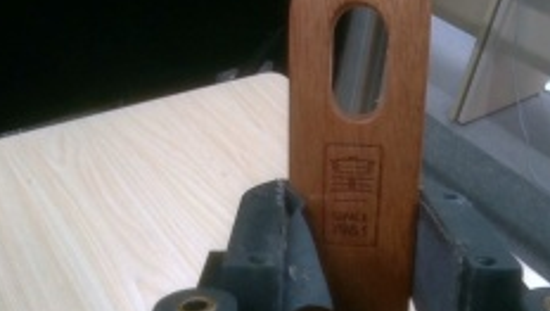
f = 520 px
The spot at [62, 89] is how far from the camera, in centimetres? It's about 94.2 centimetres away.
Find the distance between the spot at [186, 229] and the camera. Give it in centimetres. It's 53.7 centimetres away.
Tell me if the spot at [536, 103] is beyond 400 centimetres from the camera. No
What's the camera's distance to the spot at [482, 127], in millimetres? Looks like 1921 millimetres.
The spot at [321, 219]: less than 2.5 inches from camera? No
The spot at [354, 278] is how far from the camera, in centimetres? It's roughly 8.6 centimetres from the lens.
